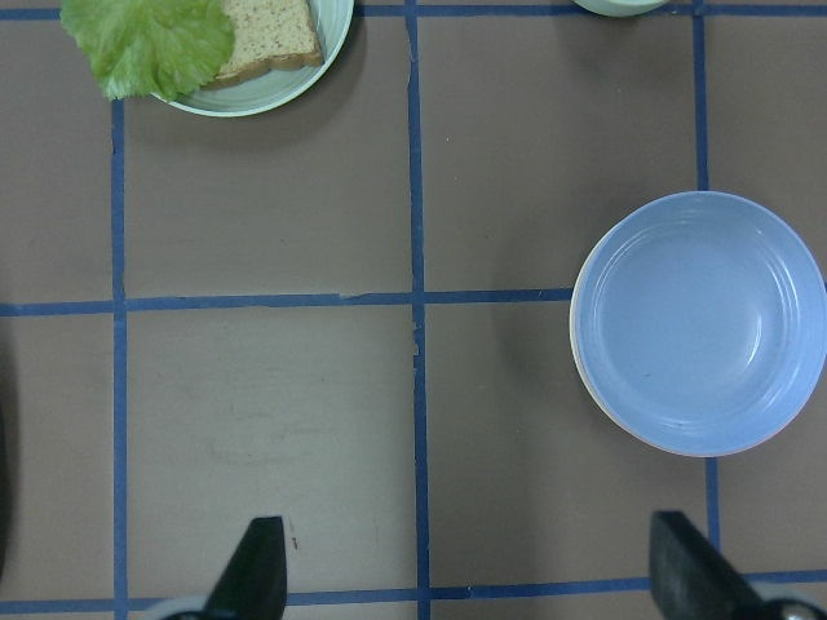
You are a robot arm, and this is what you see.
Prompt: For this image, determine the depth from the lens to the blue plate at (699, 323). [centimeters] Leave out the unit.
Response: 49.6

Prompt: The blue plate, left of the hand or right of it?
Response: right

